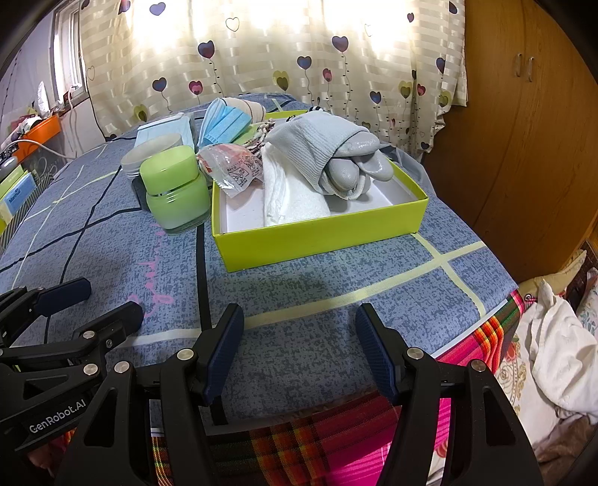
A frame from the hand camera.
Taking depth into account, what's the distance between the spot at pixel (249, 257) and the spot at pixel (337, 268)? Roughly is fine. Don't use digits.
fifty-six millimetres

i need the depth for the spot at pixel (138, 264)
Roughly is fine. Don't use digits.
one hundred forty-nine millimetres

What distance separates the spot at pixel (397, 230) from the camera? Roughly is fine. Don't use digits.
one hundred fifty-eight millimetres

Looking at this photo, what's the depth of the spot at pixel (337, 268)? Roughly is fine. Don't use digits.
one hundred forty-eight millimetres

